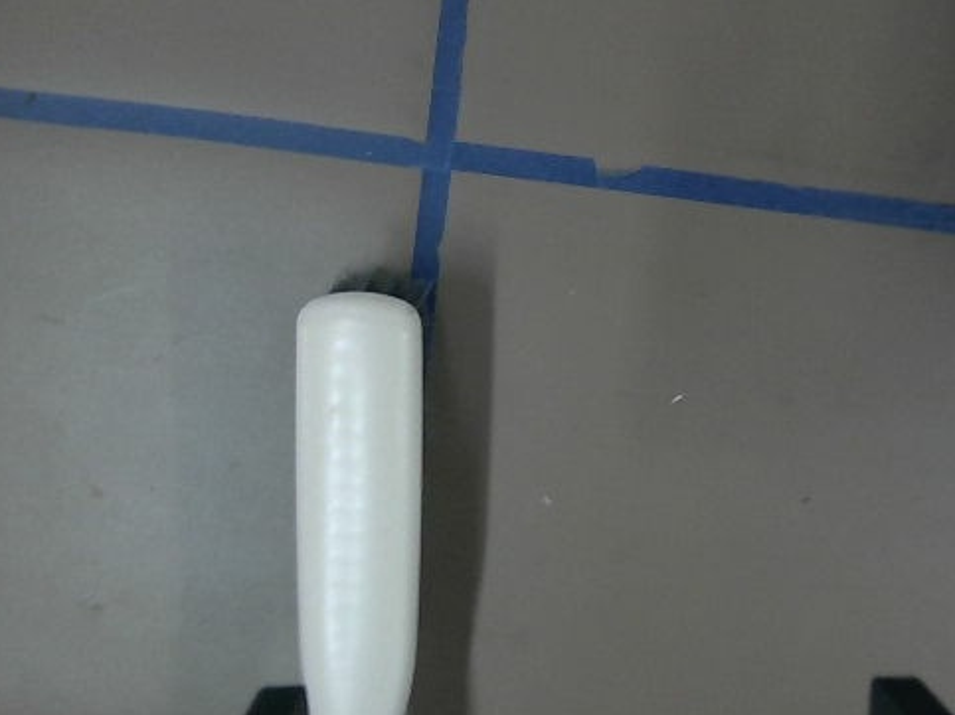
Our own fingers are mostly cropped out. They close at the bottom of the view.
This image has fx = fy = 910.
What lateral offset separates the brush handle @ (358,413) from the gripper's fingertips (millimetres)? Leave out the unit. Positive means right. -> -61
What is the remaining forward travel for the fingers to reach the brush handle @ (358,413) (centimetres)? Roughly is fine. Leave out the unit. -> 12
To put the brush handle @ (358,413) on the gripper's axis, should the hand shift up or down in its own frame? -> up
